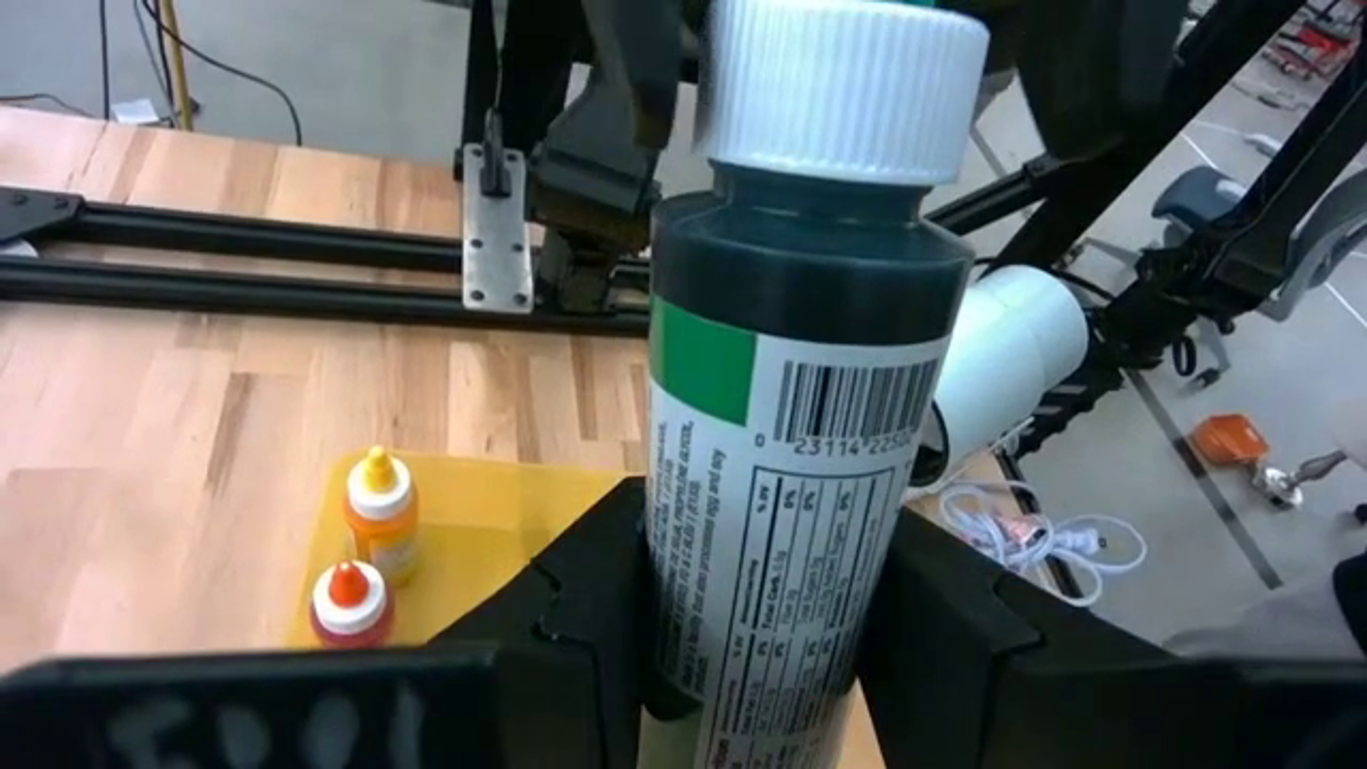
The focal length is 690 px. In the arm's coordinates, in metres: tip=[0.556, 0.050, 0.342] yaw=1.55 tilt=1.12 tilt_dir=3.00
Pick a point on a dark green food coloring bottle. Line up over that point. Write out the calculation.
Dark green food coloring bottle: pixel (791, 428)
Going straight down, the gripper lands at: (753, 511)
Offset right in the image ≈ -0.011 m (as if seen from straight overhead; perspective puts the point's pixel right of the landing spot)
Offset up in the image ≈ -0.018 m (as if seen from straight overhead; perspective puts the point's pixel above the landing spot)
Image right, in the arm's axes = (cos(yaw), sin(yaw)) = (cos(1.55), sin(1.55)) = (0.021, 1.000)
Image up, in the arm's axes = (-sin(yaw), cos(yaw)) = (-1.000, 0.021)
Move = offset right × image right + offset up × image up = -0.011 × (0.021, 1.000) + (-0.018) × (-1.000, 0.021) = (0.018, -0.011) m
Goal = tip + move = (0.556, 0.050) + (0.018, -0.011) = (0.574, 0.039) m
Distance to move = √(0.018² + (-0.011)²) = 0.021 m
Lined up before moving (within 0.02 m)? 0.021 ≥ 0.02, so no
